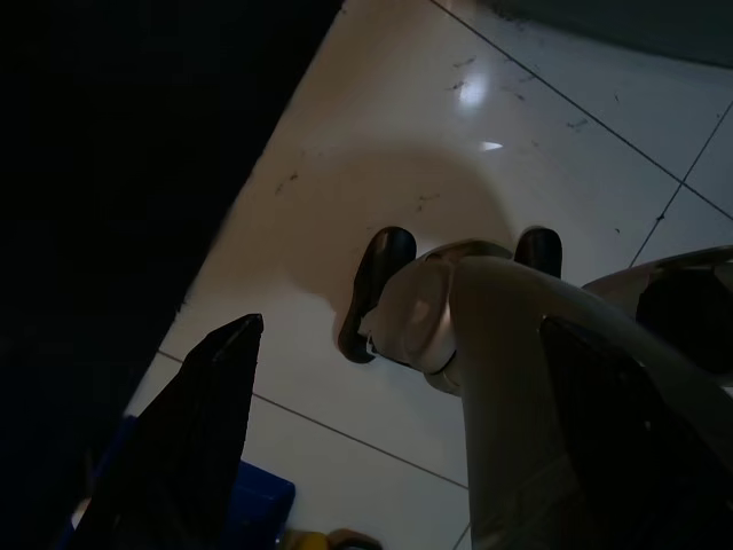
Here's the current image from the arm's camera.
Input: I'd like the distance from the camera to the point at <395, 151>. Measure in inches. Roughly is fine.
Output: ~23 inches.
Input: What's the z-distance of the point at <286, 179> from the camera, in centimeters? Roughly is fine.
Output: ~55 centimeters.
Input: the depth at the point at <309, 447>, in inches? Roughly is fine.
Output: ~24 inches.
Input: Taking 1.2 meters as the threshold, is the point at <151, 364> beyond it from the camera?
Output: No.
